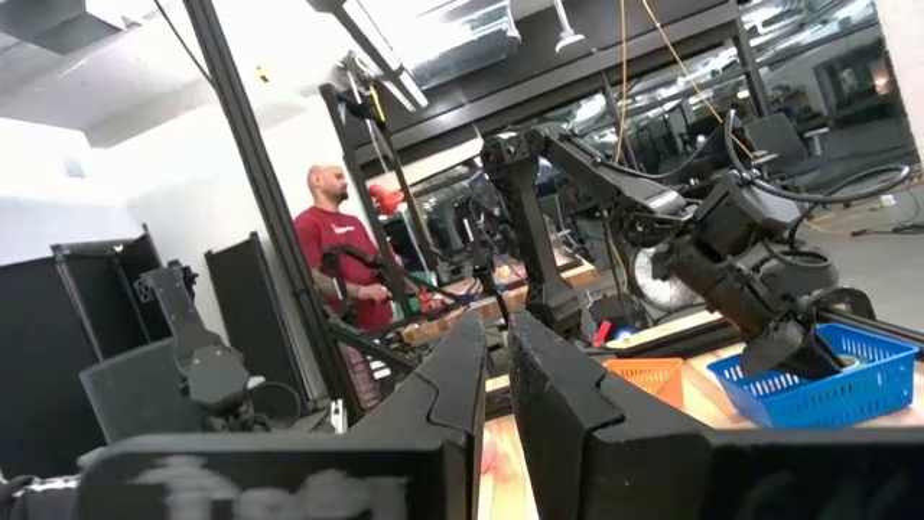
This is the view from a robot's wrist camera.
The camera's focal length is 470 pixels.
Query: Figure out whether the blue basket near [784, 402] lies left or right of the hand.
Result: My answer: right.
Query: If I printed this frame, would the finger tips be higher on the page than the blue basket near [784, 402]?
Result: Yes.
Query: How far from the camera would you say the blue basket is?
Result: Roughly 43.0 cm from the viewpoint.
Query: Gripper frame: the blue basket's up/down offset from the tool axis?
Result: You need 22.1 cm down.
